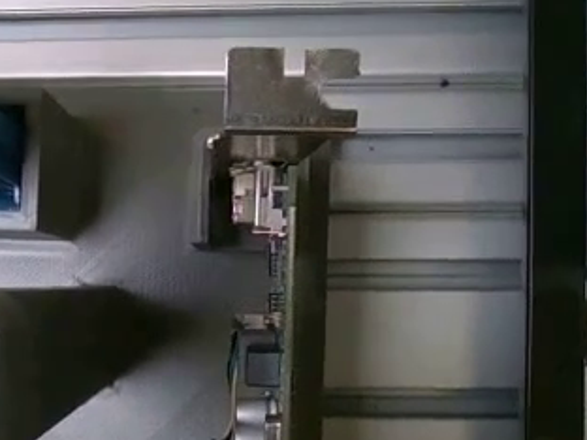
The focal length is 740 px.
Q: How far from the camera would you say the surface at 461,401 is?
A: 23.2 centimeters.
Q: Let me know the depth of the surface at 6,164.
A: 18.0 centimeters.
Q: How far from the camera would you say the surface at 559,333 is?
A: 21.7 centimeters.
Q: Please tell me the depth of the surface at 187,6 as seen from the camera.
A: 23.9 centimeters.
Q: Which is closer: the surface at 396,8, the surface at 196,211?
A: The surface at 196,211.
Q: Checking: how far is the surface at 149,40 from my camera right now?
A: 23.7 centimeters.
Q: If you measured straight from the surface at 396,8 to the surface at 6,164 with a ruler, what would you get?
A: 13.1 centimeters.
